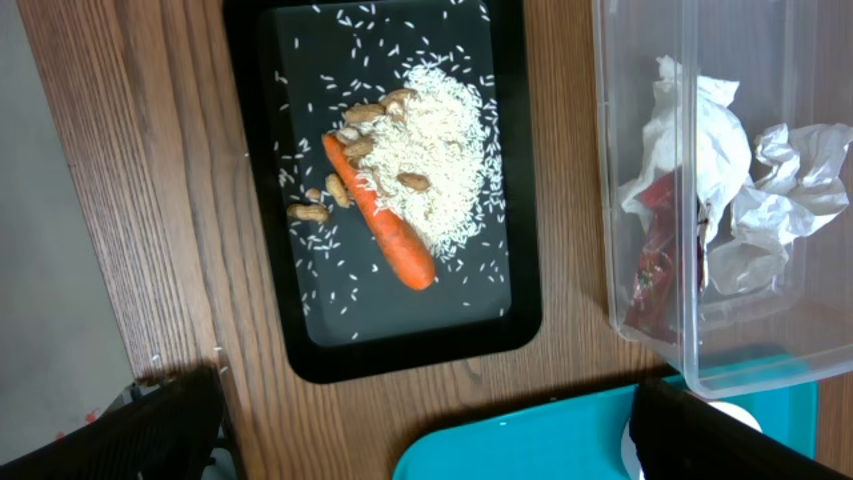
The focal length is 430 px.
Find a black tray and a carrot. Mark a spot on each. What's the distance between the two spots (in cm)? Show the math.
Black tray: at (401, 328), depth ≈ 34.5 cm
Carrot: at (407, 255), depth ≈ 31.1 cm
Difference across the image ≈ 6.0 cm
Depth difference = 34.5 - 31.1 = 3.4 cm
Straight-line distance = sqrt(difference across the image^2 + depth difference^2) = sqrt(6.0^2 + 3.4^2) = 6.9 cm
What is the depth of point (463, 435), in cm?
37.2
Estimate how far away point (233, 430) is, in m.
0.338
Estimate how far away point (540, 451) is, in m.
0.388
